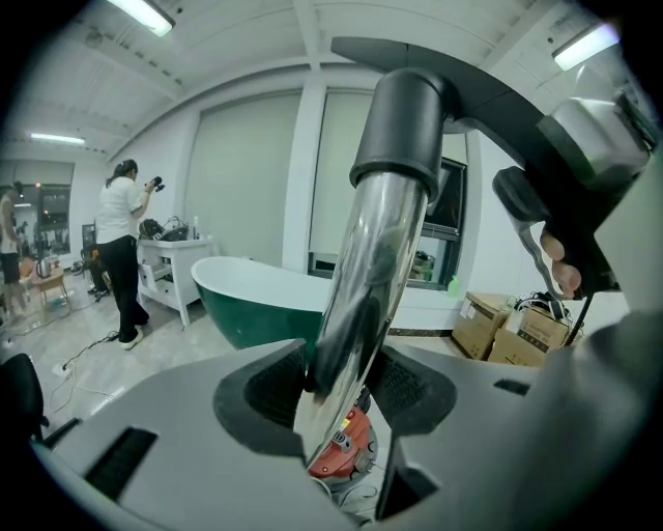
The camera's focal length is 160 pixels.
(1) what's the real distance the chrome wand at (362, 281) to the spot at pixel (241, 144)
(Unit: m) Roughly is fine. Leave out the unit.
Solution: 2.1
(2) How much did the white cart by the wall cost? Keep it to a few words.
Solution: Can't tell from the photo.
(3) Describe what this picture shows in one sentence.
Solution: A fisheye view from a gripper shows a shiny metal tube with a black collar held close to the camera, in a bright white room with a green and white bathtub, cardboard boxes, and a person in a white top holding up a camera.
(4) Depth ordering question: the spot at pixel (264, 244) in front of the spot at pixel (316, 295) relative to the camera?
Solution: No
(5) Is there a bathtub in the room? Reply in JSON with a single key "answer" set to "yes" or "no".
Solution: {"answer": "yes"}
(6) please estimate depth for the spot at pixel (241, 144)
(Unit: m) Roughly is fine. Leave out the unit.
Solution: 1.4
